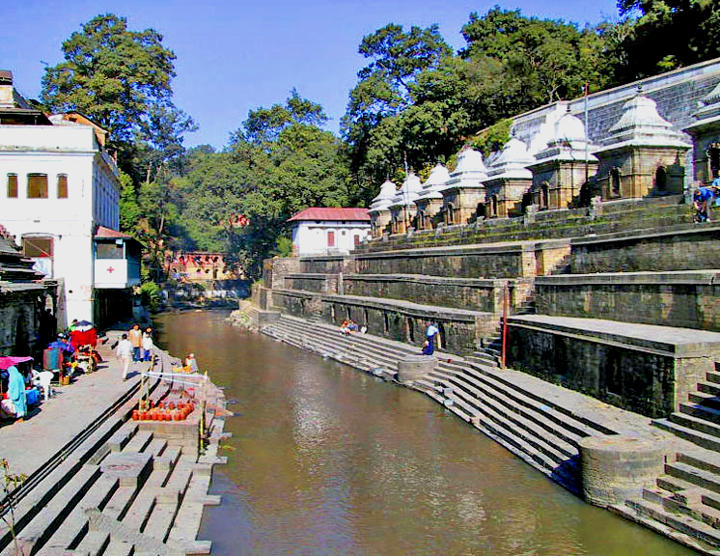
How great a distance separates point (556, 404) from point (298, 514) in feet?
18.0

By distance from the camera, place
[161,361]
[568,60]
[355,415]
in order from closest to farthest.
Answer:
[355,415] < [161,361] < [568,60]

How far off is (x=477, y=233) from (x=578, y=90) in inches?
701

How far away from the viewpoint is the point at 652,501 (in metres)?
10.3

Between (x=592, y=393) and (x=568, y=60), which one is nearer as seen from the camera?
(x=592, y=393)

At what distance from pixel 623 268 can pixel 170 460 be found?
11383mm

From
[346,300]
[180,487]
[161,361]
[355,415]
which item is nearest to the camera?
[180,487]

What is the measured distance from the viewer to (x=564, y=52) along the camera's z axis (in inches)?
1779

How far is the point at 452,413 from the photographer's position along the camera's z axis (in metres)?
17.9

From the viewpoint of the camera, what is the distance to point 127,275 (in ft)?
84.3

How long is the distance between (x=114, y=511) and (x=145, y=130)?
150 ft

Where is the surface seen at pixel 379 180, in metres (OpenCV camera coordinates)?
(1.39, -6.82, 51.12)

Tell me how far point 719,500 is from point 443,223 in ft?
87.1

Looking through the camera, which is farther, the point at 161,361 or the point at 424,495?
the point at 161,361

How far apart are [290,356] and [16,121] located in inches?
527

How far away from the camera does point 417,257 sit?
100 ft

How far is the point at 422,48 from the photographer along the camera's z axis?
164ft

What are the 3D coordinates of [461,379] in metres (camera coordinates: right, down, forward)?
(2.74, 2.74, 19.55)

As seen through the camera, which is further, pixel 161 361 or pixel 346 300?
pixel 346 300

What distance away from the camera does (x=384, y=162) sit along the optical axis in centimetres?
4719

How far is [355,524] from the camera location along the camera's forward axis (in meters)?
11.2

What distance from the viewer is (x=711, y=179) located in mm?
18641

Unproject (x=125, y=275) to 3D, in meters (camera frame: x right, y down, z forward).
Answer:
(-8.12, -0.08, 25.23)
